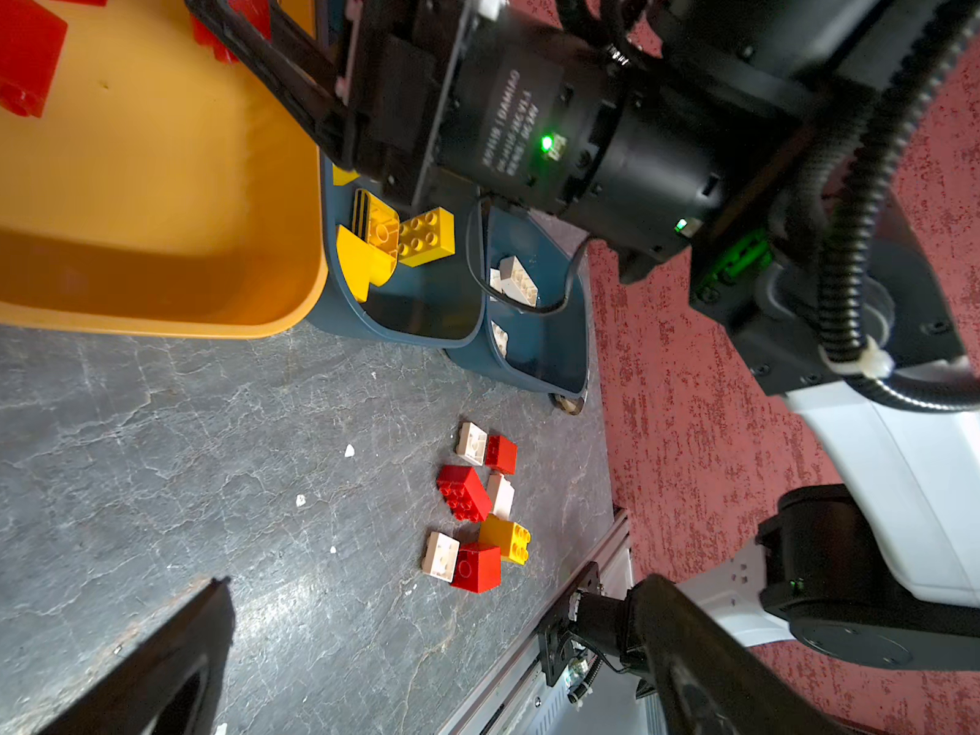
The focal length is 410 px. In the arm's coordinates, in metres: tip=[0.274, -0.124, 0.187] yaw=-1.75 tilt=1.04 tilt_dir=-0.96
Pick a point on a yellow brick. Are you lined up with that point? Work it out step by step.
Yellow brick: pixel (504, 534)
Spot straight below the gripper: (153, 521)
Error right in the image ≈ 0.300 m
Error up in the image ≈ -0.045 m
Image right, in the arm's axes = (cos(yaw), sin(yaw)) = (cos(-1.75), sin(-1.75)) = (-0.178, -0.984)
Image up, in the arm's axes = (-sin(yaw), cos(yaw)) = (0.984, -0.178)
Move = error right · image right + error up · image up = 0.300 · (-0.178, -0.984) + (-0.045) · (0.984, -0.178) = (-0.098, -0.287) m
Goal = tip + move = (0.274, -0.124) + (-0.098, -0.287) = (0.176, -0.411) m
Length of the move = √((-0.098)² + (-0.287)²) = 0.303 m
Lined up (within 0.02 m)? 0.303 ≥ 0.02, so no
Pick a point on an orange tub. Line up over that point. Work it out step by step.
Orange tub: pixel (128, 212)
Spot straight below the gripper: (153, 521)
Error right in the image ≈ -0.029 m
Error up in the image ≈ 0.142 m
Image right, in the arm's axes = (cos(yaw), sin(yaw)) = (cos(-1.75), sin(-1.75)) = (-0.178, -0.984)
Image up, in the arm's axes = (-sin(yaw), cos(yaw)) = (0.984, -0.178)
Move = error right · image right + error up · image up = -0.029 · (-0.178, -0.984) + 0.142 · (0.984, -0.178) = (0.145, 0.003) m
Goal = tip + move = (0.274, -0.124) + (0.145, 0.003) = (0.419, -0.121) m
Length of the move = √(0.145² + 0.003²) = 0.145 m
Already lined up (within 0.02 m)? 0.145 ≥ 0.02, so no
